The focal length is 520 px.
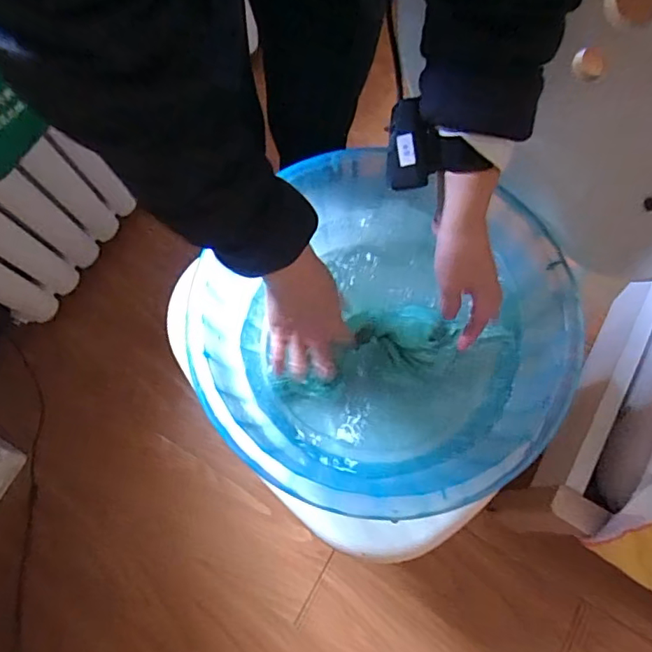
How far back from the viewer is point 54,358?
3.446 feet

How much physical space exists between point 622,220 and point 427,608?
2.498 feet

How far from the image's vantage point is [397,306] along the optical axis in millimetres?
556

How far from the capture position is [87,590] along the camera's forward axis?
3.030 feet

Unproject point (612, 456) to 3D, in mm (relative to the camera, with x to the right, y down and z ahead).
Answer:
(370, 169, 678)

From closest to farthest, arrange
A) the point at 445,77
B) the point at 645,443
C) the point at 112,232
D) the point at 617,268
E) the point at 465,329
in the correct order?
the point at 445,77 < the point at 617,268 < the point at 465,329 < the point at 645,443 < the point at 112,232

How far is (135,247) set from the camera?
1.129 metres

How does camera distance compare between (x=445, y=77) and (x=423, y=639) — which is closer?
(x=445, y=77)

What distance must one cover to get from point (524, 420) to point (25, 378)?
0.944m

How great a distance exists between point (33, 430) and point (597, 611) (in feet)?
3.469

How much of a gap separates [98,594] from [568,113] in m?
1.013

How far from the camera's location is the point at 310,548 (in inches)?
36.77

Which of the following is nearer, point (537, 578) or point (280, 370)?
point (280, 370)

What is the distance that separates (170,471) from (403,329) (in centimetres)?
65.0

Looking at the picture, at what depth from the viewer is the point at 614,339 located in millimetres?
744

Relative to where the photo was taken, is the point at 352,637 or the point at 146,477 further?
the point at 146,477

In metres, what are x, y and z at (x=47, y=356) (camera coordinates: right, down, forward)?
(-0.557, 0.061, 1.047)

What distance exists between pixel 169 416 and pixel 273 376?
569mm

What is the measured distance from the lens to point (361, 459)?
0.521m

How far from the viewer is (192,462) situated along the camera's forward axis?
1002mm

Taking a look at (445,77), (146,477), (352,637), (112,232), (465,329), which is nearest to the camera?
(445,77)

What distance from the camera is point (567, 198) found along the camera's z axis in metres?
0.468

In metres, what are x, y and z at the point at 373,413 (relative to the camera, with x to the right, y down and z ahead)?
(0.048, 0.089, 0.534)
